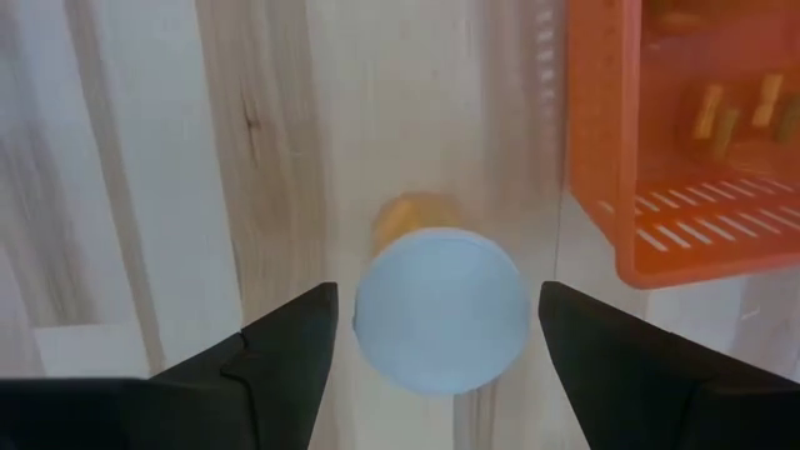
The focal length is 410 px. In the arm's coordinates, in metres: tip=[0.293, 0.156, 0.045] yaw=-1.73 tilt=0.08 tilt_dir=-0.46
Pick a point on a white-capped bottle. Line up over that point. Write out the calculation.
White-capped bottle: at (436, 306)
Going straight down, the gripper lands at: (441, 295)
Error right in the picture ~ -0.002 m
Error up in the picture ~ 0.002 m
Picture right, in the arm's axes = (cos(yaw), sin(yaw)) = (cos(-1.73), sin(-1.73)) = (-0.159, -0.987)
Picture up, in the arm's axes = (-sin(yaw), cos(yaw)) = (0.987, -0.159)
Move = error right * picture right + error up * picture up = -0.002 * (-0.159, -0.987) + 0.002 * (0.987, -0.159) = (0.002, 0.002) m
New position = tip + move = (0.293, 0.156) + (0.002, 0.002) = (0.295, 0.158) m
Distance to move = sqrt(0.002**2 + 0.002**2) = 0.003 m
Lined up before moving (within 0.02 m)? 0.003 < 0.02, so yes
